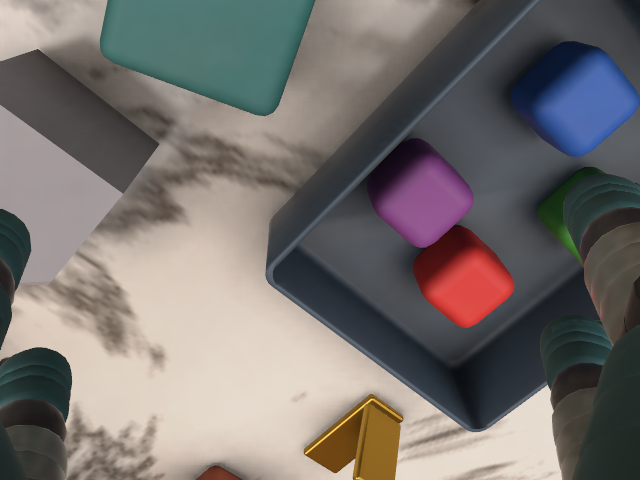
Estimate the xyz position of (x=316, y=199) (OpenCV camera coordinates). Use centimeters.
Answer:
(-0.1, -1.7, 22.2)

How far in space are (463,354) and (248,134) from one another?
0.17m

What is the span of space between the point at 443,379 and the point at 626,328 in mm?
218

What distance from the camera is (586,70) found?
0.20m

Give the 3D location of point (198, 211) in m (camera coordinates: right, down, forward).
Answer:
(-0.058, -0.014, 0.259)

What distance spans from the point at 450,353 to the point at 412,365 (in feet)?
0.14

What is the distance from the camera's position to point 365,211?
259mm

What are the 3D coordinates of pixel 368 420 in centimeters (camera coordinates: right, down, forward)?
(2.7, 10.1, 30.3)

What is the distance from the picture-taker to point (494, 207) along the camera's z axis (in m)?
0.26

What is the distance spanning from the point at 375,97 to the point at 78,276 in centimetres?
16.9

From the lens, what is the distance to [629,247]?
8.7 cm

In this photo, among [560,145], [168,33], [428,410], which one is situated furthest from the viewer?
[428,410]

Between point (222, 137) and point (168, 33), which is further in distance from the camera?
point (222, 137)

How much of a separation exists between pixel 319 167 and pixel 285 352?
108 mm

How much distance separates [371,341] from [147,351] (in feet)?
0.41

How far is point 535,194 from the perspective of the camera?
26.0 centimetres

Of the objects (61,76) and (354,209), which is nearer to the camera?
(61,76)

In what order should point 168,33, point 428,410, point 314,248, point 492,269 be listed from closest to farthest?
point 168,33, point 492,269, point 314,248, point 428,410

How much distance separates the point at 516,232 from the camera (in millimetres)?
268

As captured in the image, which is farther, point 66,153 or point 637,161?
point 637,161

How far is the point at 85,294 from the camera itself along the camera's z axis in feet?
0.91

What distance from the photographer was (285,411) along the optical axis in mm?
319

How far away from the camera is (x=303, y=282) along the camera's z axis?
24.1 centimetres
